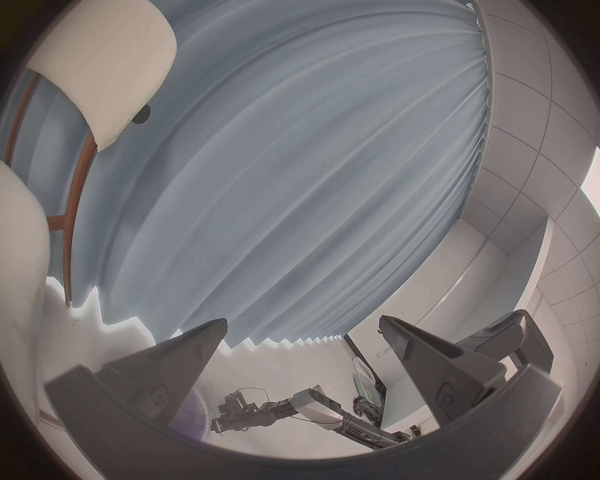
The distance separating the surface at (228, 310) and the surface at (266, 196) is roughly 0.413 metres.
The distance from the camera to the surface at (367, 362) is 1.946 metres.
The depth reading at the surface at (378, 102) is 0.321 metres.
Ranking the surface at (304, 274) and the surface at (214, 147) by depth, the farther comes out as the surface at (304, 274).
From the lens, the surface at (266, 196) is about 0.350 metres away.
